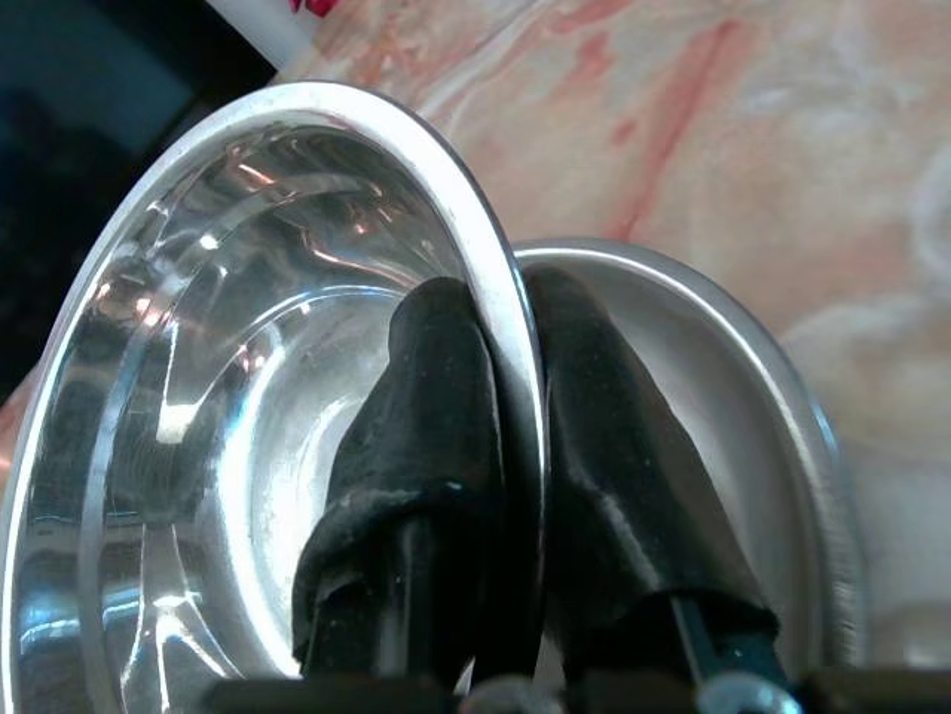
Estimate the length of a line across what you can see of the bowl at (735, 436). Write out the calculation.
True size ≈ 10.5 cm
Endpoints: (607, 241), (864, 632)
Size in pixels = √((864 − 607)² + (632 − 241)²) = 468 px
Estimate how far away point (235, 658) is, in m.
0.147
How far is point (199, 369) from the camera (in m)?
0.167
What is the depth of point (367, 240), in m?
0.138
